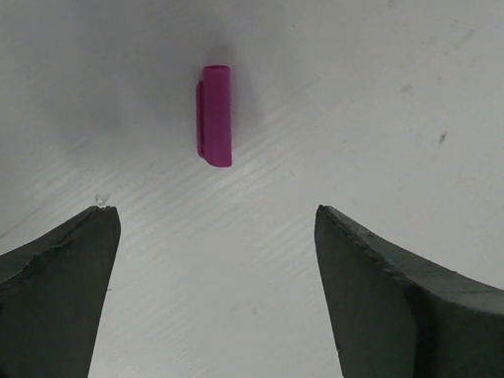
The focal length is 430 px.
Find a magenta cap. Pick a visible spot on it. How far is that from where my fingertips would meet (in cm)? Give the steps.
Where the fingertips would meet: pixel (212, 215), depth ≈ 14.9 cm
Magenta cap: pixel (212, 87), depth ≈ 17.2 cm
Ahead = object depth − fingertip depth = 17.2 − 14.9 = 2.3 cm
Right of the fingertips ≈ 0.0 cm
Down from the fingertips ≈ -4.8 cm
Straight-line distance = √(ahead² + right² + down²) = √(2.3² + 0.0² + (-4.8)²) = 5.3 cm
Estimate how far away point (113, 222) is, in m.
0.150
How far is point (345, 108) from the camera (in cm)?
19.3
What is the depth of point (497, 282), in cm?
25.3
